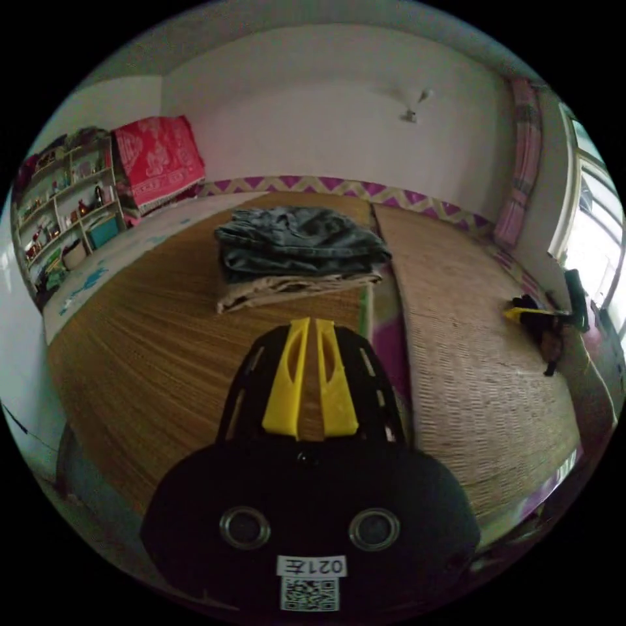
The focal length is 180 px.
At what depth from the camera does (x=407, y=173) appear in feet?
4.14

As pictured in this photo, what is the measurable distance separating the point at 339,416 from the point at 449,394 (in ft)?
1.08

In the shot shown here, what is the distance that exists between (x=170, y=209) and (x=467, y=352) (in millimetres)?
2492

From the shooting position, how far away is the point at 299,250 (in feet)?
1.35

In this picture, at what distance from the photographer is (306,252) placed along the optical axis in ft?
1.36

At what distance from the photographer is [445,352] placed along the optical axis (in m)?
0.34

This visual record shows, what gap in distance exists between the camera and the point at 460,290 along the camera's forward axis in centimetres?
53.4

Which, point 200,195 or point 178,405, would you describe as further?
point 200,195

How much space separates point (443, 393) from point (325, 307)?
296mm

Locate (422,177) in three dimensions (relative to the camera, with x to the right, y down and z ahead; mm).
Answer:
(982, -1317, 1240)

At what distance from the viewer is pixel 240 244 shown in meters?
0.37

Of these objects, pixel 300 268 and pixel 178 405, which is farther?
pixel 300 268

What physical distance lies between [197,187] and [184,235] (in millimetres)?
1586

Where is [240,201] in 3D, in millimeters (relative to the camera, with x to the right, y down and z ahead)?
(-652, -993, 1286)

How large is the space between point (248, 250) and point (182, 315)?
0.725 feet

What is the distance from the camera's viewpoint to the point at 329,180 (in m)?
1.47

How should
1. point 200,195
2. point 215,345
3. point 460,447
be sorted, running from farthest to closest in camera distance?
point 200,195 → point 215,345 → point 460,447

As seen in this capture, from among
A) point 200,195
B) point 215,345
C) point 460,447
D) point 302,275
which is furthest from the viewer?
point 200,195

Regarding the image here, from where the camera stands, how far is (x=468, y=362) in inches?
12.62

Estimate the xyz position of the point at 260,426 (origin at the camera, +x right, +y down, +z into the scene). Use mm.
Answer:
(-21, 40, 60)

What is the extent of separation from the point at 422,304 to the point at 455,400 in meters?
0.27

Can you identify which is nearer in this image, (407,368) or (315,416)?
(315,416)

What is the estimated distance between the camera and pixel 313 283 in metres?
0.42
